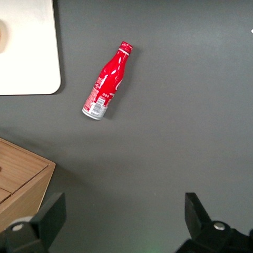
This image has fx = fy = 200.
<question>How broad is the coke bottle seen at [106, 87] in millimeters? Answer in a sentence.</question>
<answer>It measures about 51 mm.</answer>
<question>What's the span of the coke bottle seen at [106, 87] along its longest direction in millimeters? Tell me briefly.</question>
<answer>around 186 mm</answer>
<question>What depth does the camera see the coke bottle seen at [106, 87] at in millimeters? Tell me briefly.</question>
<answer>Somewhere near 457 mm.</answer>
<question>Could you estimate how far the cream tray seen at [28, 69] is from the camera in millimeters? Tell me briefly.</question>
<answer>505 mm, roughly.</answer>
